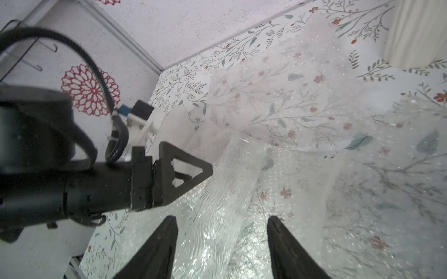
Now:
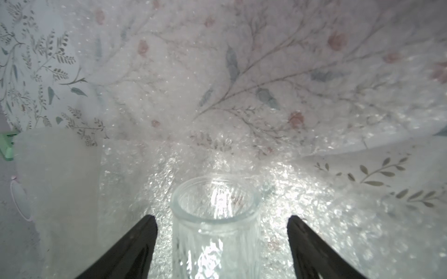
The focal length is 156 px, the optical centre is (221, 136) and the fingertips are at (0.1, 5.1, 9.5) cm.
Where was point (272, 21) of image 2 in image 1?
[292, 98]
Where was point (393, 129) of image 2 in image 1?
[329, 143]
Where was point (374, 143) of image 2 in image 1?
[321, 148]
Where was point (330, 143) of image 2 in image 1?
[303, 145]
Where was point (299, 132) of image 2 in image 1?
[292, 139]
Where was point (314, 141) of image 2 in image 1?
[297, 143]
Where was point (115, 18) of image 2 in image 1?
[231, 84]
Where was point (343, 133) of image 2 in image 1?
[309, 142]
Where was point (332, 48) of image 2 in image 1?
[311, 111]
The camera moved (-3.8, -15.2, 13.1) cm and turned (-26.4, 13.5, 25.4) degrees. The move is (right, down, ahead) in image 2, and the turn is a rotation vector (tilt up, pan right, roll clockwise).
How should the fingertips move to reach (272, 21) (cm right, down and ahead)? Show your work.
In image 1: (292, 98)
Lens distortion: small
Without the rotation = (292, 98) rotated by (26.4, -13.5, -25.4) degrees = (220, -15)
Parallax in x = 220 - 272 = -52 px
Pixels from centre = 220 - 221 = -1 px
Depth = (focal length · move right - pixels from centre · move ahead) / parallax = (156 · (-3.8) - (-1) · 13.1) / (-52) = (-592.8 - (-13.1)) / (-52) = -579.7 / (-52) = 11.1 cm
Right of the camera ≈ 3.7 cm
Down from the camera ≈ -7.7 cm
From the fingertips = (right, down, depth) - fingertips = (3.7, -7.7, 11.1) - (0.1, 5.1, 9.5) = (3.6, -12.8, 1.6) cm
Is that point where the fingertips would close? no
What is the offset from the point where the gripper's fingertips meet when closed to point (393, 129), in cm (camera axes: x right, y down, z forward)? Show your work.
In image 1: (329, 143)
Lens distortion: small
Without the rotation = (329, 143) rotated by (26.4, -13.5, -25.4) degrees = (270, 31)
Parallax in x = 270 - 393 = -123 px
Pixels from centre = 270 - 221 = 49 px
Depth = (focal length · move right - pixels from centre · move ahead) / parallax = (156 · (-3.8) - 49 · 13.1) / (-123) = (-592.8 - 641.9) / (-123) = -1234.7 / (-123) = 10.0 cm
Right of the camera = (x - centre x) · depth / focal length = (393 - 221) · 10.0 / 156 = 11.0 cm
Down from the camera = (y - centre y) · depth / focal length = (129 - 136) · 10.0 / 156 = -0.4 cm
From the fingertips = (right, down, depth) - fingertips = (11.0, -0.4, 10.0) - (0.1, 5.1, 9.5) = (10.9, -5.5, 0.5) cm
Is that point where the fingertips would close? no
